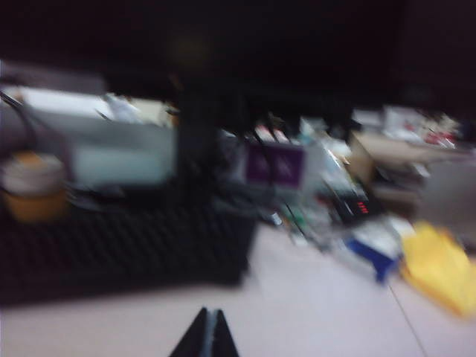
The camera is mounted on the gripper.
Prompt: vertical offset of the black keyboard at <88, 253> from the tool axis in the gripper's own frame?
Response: down by 22.9 cm

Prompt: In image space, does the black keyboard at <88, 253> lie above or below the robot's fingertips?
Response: above

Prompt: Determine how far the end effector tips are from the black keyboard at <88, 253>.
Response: ~41.8 cm

